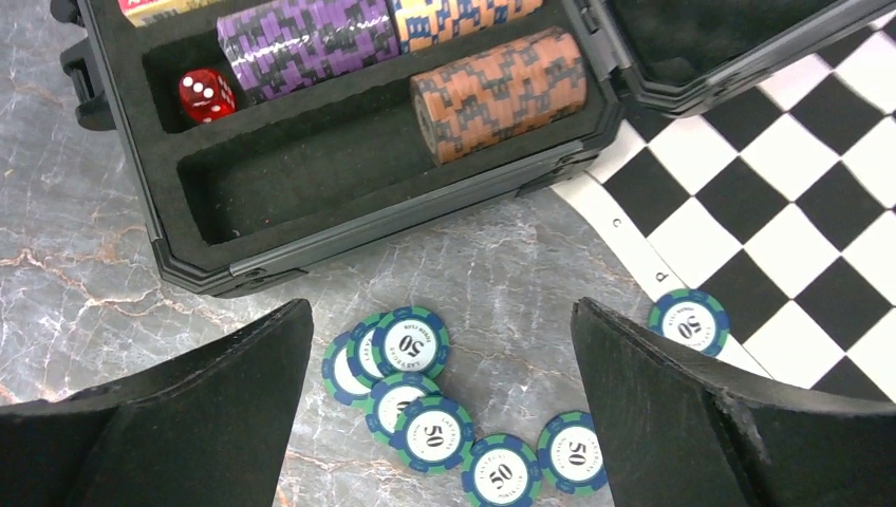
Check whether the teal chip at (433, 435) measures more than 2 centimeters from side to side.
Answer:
yes
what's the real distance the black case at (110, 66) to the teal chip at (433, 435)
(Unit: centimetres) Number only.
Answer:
22.1
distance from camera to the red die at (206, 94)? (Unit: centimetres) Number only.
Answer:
19.8
